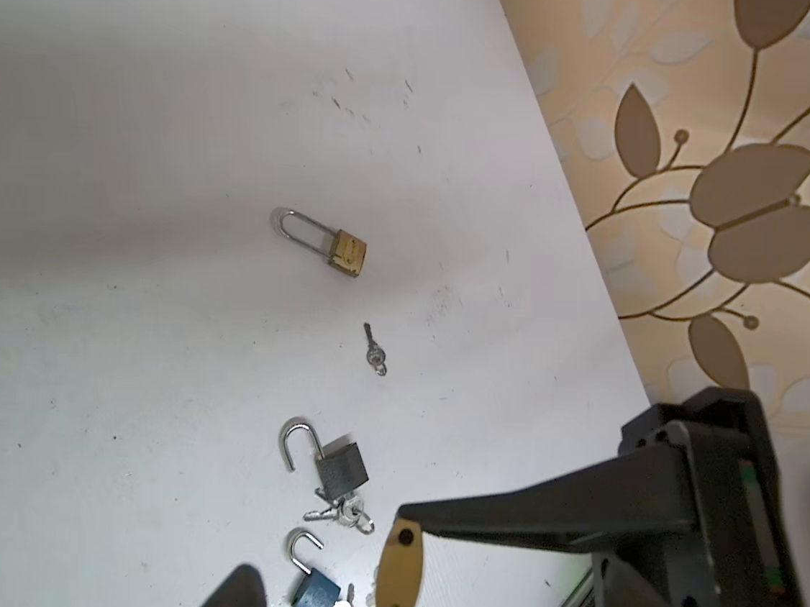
**Does a band rising from the image's bottom edge touch the small brass padlock @ (345, 256) before it touches the small key @ (374, 349)?
[a] yes
[b] no**
b

**Hand placement for shoving the small key @ (374, 349) toward the gripper: right or left side of it, from the camera's view?
[a] left
[b] right**
a

